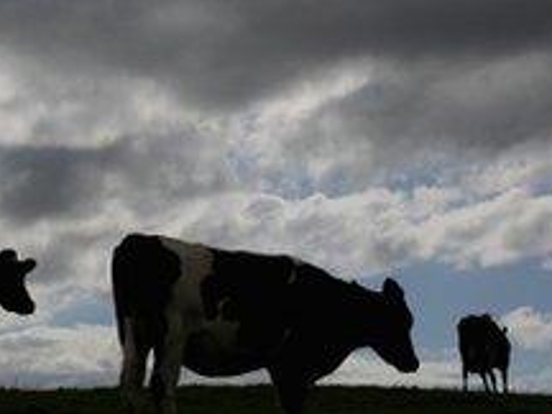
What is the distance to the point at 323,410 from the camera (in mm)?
27404

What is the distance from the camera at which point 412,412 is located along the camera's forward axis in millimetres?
27683

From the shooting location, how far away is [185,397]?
97.3 ft

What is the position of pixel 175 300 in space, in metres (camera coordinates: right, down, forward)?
(-1.23, 1.13, 17.66)

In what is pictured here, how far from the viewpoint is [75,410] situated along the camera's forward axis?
24.9 metres

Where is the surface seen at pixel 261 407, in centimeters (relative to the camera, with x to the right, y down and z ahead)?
(-27, 381, 2777)

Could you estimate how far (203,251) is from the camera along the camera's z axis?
18.3 meters

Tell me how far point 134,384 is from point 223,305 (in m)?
1.48

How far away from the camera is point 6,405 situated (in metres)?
25.8

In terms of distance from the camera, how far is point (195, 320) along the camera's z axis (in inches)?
701

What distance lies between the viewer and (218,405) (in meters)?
28.0

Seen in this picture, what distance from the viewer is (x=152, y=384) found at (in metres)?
17.5

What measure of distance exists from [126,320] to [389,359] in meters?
5.11

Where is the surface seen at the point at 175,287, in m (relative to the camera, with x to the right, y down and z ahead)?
(-1.23, 0.98, 17.72)
